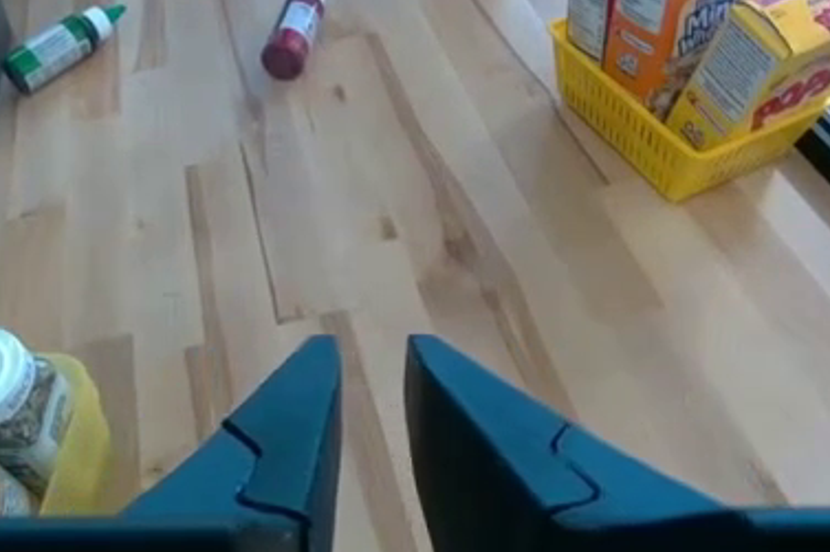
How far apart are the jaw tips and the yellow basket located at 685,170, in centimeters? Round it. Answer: Around 38 centimeters to the yellow basket located at 685,170.
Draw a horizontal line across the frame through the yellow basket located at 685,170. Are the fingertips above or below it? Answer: The fingertips appear below the yellow basket located at 685,170 in the frame.
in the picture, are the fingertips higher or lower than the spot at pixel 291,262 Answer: The fingertips are lower in the picture.
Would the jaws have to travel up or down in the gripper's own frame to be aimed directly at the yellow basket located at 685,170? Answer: In the gripper's frame, the vertical direction toward the yellow basket located at 685,170 is down.
